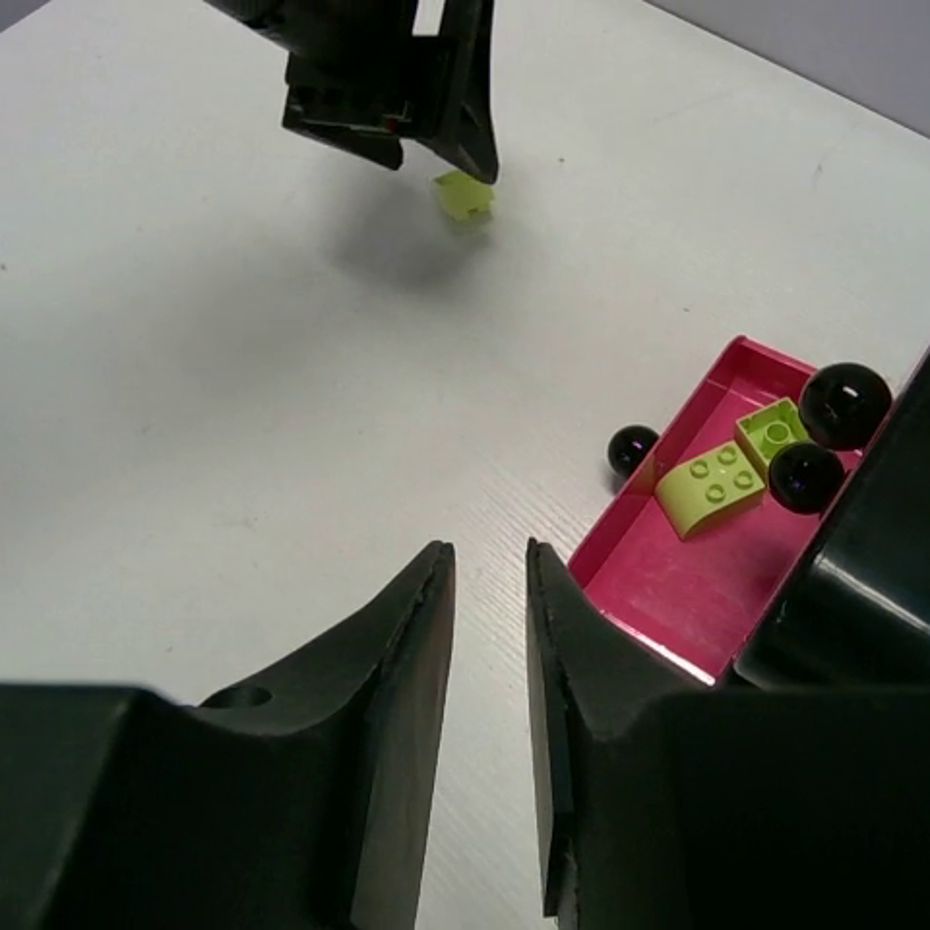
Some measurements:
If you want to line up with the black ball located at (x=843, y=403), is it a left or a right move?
right
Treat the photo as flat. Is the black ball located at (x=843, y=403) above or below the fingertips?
In the photo, the black ball located at (x=843, y=403) is above the fingertips.
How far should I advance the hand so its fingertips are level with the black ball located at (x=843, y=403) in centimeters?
10.0 cm in the pointing direction.
